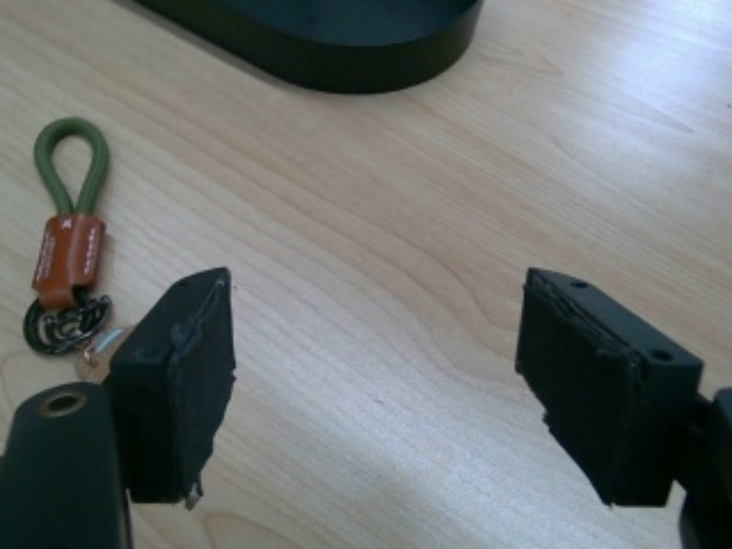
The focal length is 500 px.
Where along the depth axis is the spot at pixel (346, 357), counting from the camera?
19.2 centimetres
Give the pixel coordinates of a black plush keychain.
I don't see a black plush keychain.
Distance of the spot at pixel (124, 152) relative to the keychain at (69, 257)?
6.8 centimetres
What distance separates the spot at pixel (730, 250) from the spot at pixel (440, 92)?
15.5 centimetres
